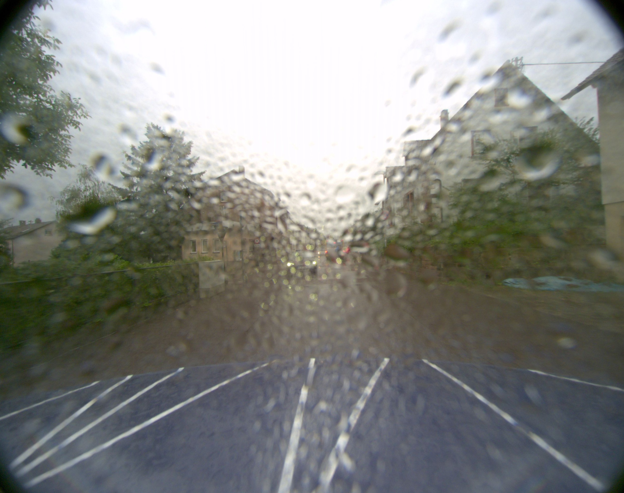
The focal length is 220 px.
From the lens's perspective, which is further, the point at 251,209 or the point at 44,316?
the point at 251,209

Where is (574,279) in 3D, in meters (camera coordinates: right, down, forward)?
(8.48, 0.99, 7.12)

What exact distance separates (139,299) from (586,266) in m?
13.1

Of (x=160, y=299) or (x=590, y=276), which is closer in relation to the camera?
(x=160, y=299)

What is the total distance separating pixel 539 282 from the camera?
23.1ft

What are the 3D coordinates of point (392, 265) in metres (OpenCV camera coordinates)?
(4.93, 1.05, 13.66)

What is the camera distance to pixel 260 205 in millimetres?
26568

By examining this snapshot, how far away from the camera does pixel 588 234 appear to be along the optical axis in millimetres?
7561

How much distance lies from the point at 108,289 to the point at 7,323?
1.31 meters

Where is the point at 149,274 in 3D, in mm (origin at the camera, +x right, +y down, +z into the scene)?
(-3767, 592, 5030)

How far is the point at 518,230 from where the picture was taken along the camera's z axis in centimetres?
822

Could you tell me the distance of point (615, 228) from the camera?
6945 mm

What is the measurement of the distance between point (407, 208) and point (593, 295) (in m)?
11.4

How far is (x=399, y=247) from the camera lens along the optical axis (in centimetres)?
1178

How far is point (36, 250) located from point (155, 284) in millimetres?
51719

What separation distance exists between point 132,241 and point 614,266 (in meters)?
31.3

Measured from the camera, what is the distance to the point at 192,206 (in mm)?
26904

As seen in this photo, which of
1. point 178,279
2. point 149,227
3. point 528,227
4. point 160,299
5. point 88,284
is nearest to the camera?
point 88,284

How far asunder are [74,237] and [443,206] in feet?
137

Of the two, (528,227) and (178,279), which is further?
(528,227)

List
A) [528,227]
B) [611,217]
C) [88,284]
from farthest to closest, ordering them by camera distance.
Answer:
[528,227] > [611,217] > [88,284]

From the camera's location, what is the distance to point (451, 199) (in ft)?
35.8

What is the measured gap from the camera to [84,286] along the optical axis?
12.0 ft
